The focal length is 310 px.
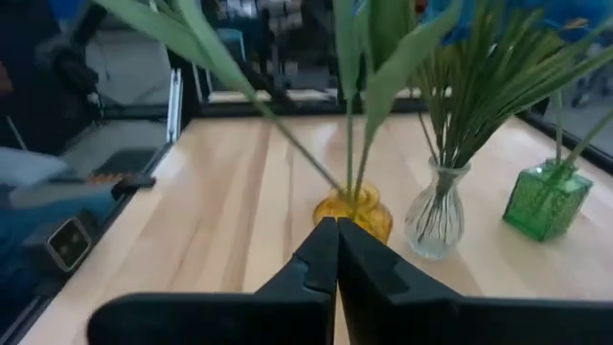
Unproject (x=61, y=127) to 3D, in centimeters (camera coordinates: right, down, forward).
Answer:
(-203.0, -37.9, 251.5)

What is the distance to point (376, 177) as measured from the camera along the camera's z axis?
1.582 ft

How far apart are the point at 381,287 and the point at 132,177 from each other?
1.673ft

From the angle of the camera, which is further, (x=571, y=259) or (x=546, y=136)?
(x=546, y=136)

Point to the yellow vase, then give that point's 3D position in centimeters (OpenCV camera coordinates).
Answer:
(369, 213), at (5.4, 3.5, 27.5)

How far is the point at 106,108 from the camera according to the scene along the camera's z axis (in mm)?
716

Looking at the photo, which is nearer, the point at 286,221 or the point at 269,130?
the point at 286,221

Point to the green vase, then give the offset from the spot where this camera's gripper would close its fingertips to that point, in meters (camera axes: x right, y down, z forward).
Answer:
(542,200), offset (0.248, 0.011, 0.228)

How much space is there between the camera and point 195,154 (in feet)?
1.834

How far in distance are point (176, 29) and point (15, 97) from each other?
2.754 meters

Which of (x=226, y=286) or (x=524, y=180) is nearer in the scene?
(x=226, y=286)

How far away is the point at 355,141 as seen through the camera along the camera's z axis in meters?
0.594

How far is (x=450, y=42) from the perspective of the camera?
0.213m

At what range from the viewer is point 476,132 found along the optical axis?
0.242 meters

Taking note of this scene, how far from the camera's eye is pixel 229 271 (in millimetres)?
326

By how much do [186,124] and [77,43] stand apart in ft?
0.901

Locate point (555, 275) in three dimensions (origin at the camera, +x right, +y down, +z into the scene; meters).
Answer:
(0.254, 0.105, 0.314)

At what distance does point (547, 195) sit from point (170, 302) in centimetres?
40.5

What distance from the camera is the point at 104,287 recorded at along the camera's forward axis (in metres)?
0.312
